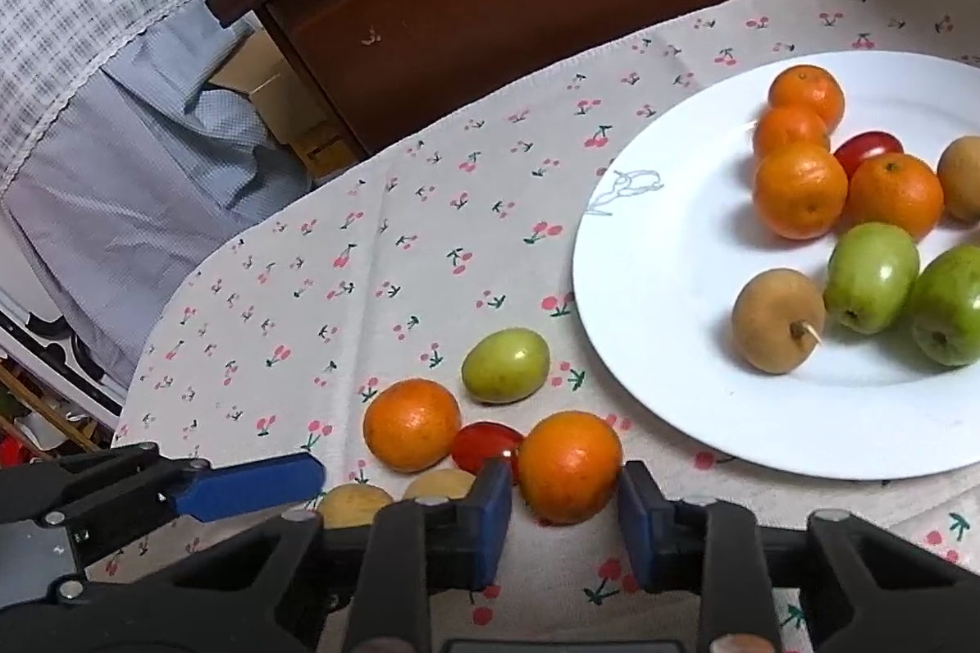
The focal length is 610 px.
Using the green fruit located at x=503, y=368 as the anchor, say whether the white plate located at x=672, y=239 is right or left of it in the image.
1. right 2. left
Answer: 1
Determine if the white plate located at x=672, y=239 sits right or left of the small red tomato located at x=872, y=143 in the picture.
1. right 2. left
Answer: 2
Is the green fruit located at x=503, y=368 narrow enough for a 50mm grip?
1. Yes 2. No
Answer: 1
